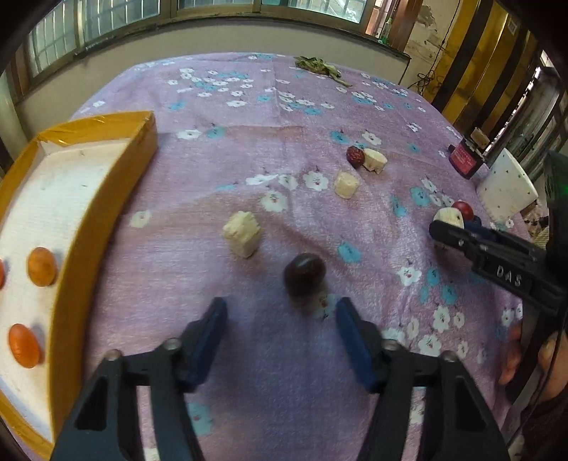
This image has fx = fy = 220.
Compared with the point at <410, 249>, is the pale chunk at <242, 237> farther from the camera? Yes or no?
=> no
